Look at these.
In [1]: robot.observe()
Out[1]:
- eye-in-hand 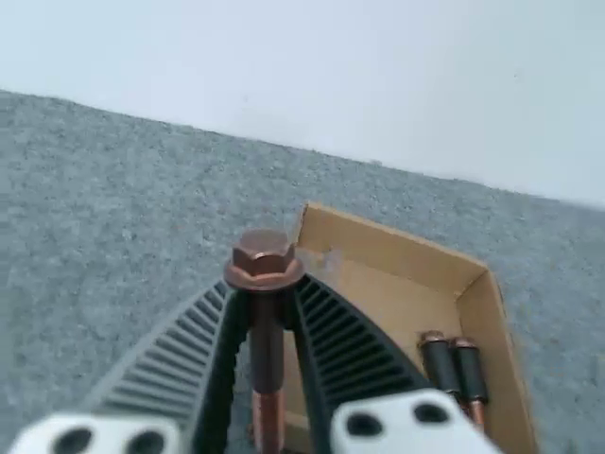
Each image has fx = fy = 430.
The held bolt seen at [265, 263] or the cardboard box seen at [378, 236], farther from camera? cardboard box
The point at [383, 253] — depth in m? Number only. 0.310
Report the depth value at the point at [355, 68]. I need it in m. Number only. 0.365
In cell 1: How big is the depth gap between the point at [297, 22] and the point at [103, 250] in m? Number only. 0.054
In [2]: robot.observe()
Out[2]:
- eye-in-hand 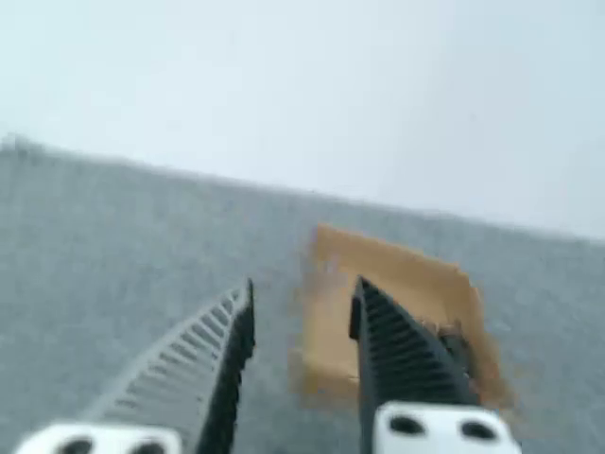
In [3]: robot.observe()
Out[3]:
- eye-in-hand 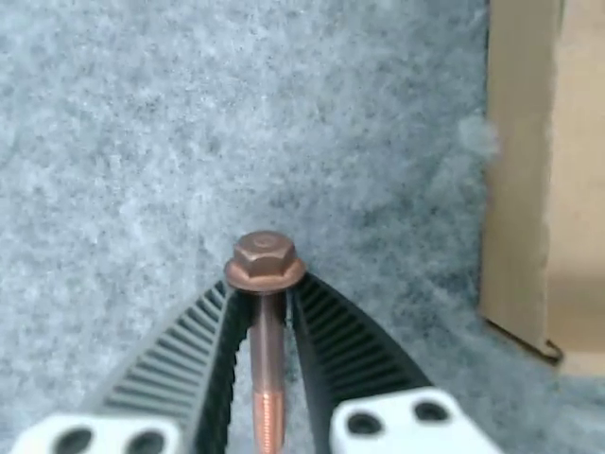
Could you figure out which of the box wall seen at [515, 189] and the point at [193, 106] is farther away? point at [193, 106]
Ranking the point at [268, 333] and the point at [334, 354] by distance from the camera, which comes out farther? point at [268, 333]
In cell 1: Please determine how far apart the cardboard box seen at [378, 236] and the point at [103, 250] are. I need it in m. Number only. 0.186
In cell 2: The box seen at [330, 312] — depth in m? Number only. 0.346
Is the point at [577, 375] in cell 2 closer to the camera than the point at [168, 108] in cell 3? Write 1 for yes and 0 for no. 0
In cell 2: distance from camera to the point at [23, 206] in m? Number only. 0.366
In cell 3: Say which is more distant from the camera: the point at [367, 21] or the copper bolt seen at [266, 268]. point at [367, 21]
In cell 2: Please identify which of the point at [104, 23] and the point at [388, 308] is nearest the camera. point at [388, 308]
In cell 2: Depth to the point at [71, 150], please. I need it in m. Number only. 0.445
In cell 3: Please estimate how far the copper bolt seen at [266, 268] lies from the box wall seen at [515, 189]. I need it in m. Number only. 0.073
